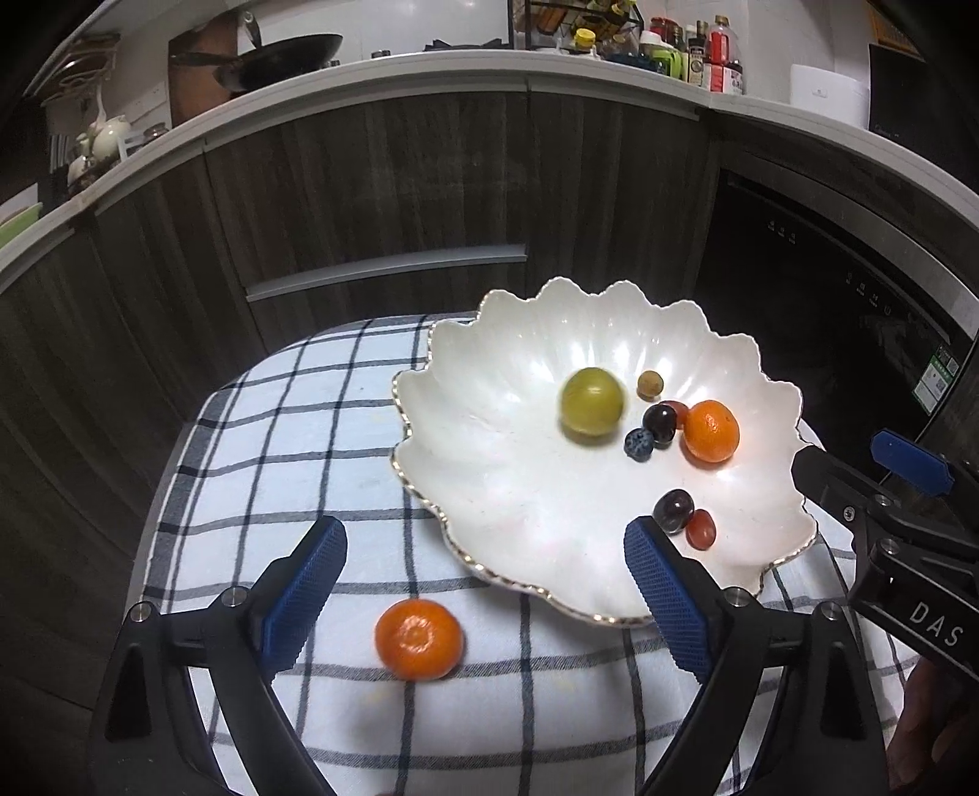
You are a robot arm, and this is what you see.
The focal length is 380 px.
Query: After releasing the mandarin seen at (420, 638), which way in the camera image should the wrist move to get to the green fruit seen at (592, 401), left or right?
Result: right
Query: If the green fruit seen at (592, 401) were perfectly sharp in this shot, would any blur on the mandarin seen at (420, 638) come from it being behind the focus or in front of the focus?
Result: in front of the focus
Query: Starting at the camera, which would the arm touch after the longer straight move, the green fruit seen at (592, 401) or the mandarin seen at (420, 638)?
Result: the green fruit
